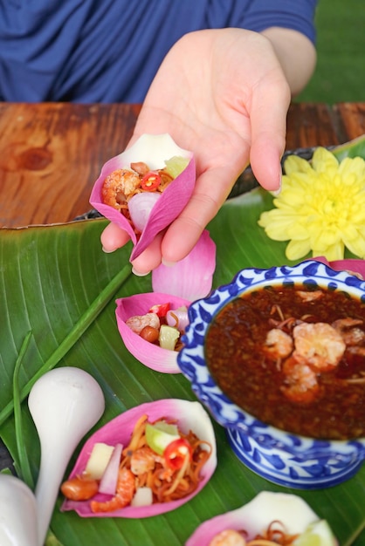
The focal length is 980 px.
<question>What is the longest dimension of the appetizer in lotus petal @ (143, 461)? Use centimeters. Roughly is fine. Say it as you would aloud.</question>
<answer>eight centimetres</answer>
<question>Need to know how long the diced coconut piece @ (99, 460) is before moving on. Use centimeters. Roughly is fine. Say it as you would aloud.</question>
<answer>two centimetres</answer>
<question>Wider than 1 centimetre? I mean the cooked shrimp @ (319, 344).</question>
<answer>yes</answer>
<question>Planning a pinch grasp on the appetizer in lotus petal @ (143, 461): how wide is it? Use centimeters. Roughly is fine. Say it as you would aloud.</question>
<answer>five centimetres</answer>
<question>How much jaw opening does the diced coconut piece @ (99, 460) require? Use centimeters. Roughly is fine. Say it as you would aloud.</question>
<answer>one centimetre</answer>
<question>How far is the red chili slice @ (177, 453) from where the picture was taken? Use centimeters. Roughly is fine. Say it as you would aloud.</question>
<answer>forty-eight centimetres</answer>
